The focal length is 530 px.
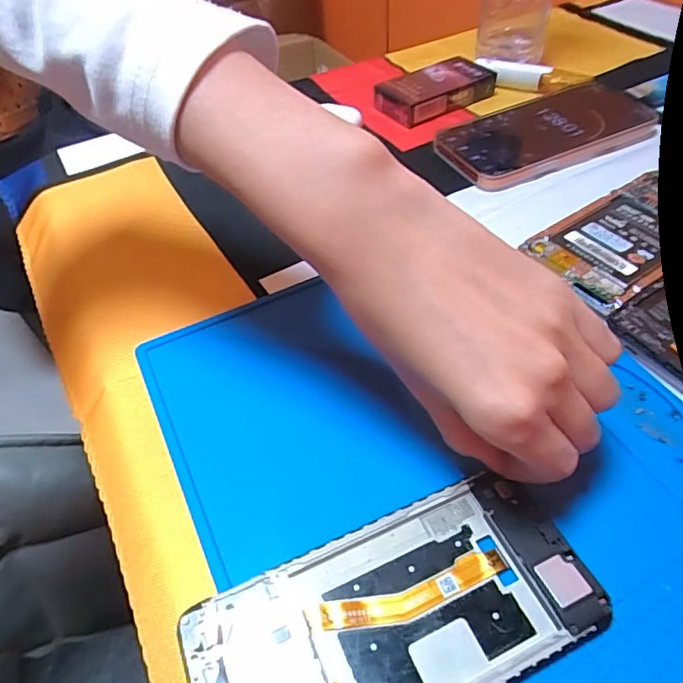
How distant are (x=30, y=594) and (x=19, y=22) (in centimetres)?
45.1

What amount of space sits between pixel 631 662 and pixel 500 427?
104mm

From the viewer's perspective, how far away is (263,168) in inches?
6.93

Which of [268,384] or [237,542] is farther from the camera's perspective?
[268,384]

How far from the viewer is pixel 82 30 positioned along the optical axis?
0.589 feet

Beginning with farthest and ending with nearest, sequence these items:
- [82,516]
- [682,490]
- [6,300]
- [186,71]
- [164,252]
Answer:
[6,300]
[82,516]
[164,252]
[682,490]
[186,71]

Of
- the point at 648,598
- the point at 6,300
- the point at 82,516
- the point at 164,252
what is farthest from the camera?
the point at 6,300

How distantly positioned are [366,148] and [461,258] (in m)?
0.049

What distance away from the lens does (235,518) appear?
0.233 meters

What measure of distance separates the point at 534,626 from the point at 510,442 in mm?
76

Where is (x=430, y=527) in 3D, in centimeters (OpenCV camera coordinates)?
(3.7, 7.8, 22.1)

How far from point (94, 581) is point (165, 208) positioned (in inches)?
12.85

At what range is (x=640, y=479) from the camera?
0.773 ft

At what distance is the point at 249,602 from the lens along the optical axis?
203 millimetres

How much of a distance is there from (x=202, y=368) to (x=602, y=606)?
8.33 inches

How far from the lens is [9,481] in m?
0.429

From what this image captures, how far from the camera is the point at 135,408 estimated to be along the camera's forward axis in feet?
0.902

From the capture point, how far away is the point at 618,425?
254mm

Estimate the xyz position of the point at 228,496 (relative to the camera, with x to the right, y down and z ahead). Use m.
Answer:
(-0.051, 0.070, 0.241)

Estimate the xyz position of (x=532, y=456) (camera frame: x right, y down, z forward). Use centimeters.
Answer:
(6.6, 4.0, 18.5)

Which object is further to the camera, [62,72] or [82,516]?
[82,516]

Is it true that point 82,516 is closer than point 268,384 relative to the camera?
No

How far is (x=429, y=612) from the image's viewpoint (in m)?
0.200
